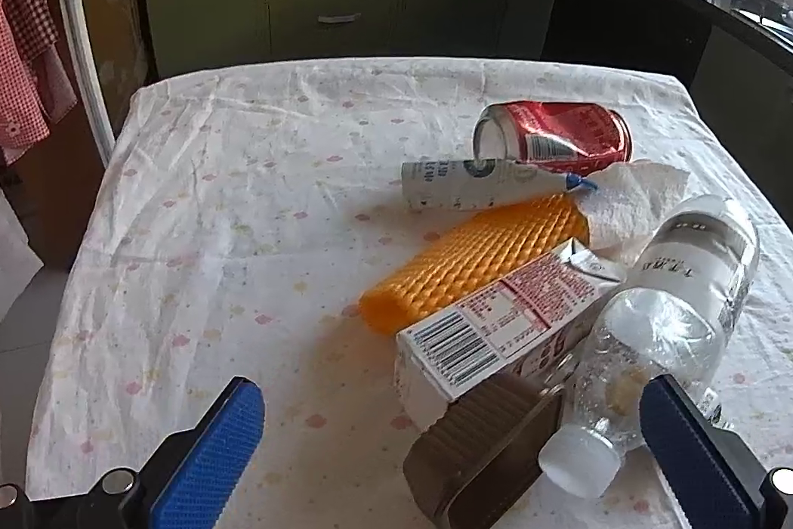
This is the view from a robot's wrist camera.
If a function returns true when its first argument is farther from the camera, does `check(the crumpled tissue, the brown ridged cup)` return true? Yes
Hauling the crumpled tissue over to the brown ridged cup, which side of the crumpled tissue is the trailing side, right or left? Right
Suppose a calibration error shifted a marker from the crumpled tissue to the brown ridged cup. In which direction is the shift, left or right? Left
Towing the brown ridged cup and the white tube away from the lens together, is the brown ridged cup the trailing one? Yes
